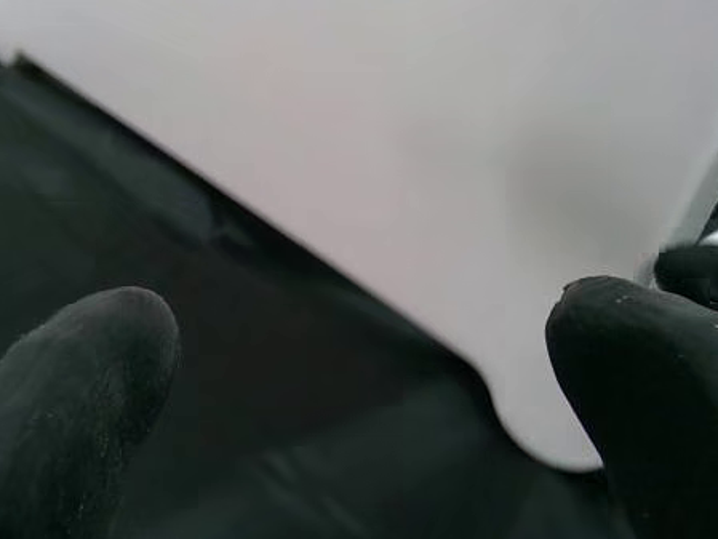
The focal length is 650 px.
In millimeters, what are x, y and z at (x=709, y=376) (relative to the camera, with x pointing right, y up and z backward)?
(36, -11, -71)

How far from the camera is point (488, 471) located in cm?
23.3

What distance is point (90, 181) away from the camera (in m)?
0.358

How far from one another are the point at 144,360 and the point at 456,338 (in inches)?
7.27

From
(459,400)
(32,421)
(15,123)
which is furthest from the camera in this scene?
(15,123)

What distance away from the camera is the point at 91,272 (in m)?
0.285

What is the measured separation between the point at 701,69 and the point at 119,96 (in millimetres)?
289

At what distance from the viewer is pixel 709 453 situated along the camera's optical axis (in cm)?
7.0

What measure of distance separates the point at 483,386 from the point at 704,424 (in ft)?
0.666

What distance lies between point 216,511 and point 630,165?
160 mm

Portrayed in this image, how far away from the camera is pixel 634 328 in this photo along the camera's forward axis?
8.2 cm

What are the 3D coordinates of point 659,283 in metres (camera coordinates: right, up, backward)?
(0.089, -0.004, -0.201)

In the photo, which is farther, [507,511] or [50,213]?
[50,213]

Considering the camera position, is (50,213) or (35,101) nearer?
(50,213)

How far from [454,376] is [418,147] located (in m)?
0.096

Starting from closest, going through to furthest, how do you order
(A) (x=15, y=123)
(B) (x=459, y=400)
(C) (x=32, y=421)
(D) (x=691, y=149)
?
(C) (x=32, y=421) < (D) (x=691, y=149) < (B) (x=459, y=400) < (A) (x=15, y=123)

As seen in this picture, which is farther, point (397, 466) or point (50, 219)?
point (50, 219)

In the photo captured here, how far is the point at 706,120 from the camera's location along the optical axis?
183 mm

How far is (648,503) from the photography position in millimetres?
79

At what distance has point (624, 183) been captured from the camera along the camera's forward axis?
20.0 centimetres

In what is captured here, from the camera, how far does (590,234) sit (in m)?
0.210

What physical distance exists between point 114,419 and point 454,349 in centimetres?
19.9

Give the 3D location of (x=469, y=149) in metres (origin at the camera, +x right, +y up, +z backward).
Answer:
(0.037, 0.041, -0.226)
